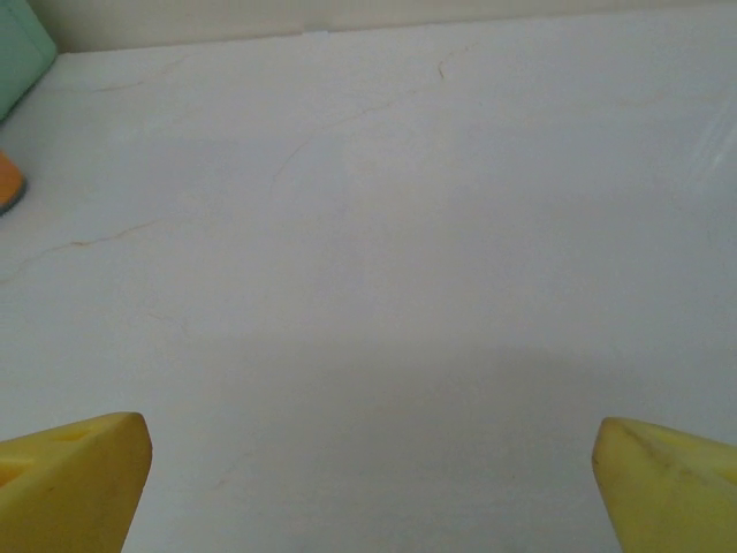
Input: Compute the depth of point (x=486, y=91) in camera coordinates. I need it in cm.
Output: About 30.0 cm.
Input: What is the Euclidean distance between point (x=521, y=129) and point (x=486, y=91) in cm?
Output: About 4.7 cm.
Input: If you measured from the camera, would point (x=67, y=36) or point (x=229, y=166) be closer?
Output: Point (x=229, y=166).
Input: Say which is nearer to the lens: point (x=597, y=424) or point (x=410, y=199).
Output: Point (x=597, y=424).
